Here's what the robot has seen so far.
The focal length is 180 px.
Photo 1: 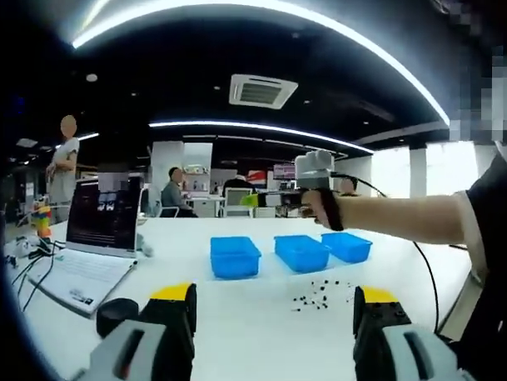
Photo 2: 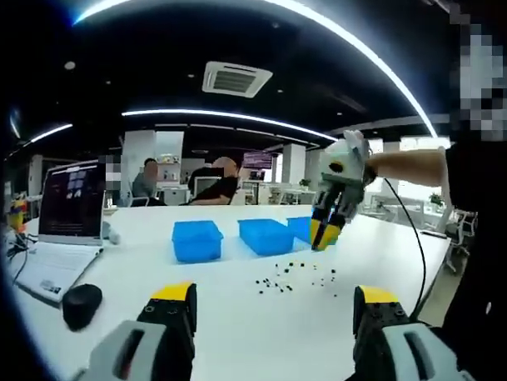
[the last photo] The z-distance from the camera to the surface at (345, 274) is 30 cm.
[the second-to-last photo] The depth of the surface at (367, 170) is 427 cm.
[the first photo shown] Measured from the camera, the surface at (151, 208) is 441 cm away.
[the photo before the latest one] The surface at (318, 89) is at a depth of 227 cm.
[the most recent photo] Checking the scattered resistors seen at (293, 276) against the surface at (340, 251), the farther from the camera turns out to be the surface at (340, 251).
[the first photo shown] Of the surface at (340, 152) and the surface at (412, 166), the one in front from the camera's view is the surface at (412, 166).
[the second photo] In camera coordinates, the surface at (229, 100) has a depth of 317 cm.
